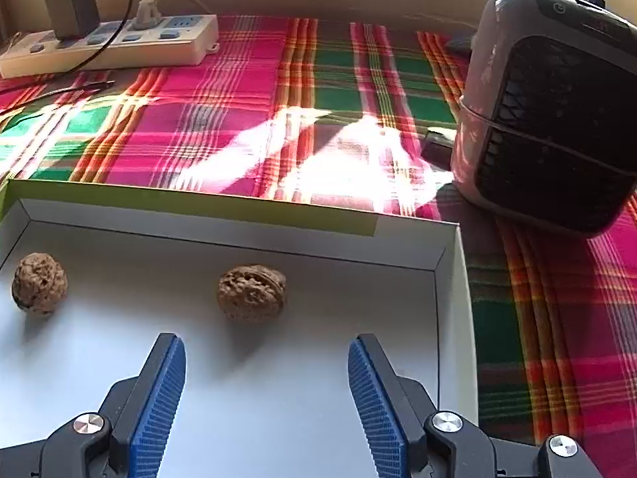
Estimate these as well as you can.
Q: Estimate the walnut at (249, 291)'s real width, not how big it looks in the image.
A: 1.1 in.
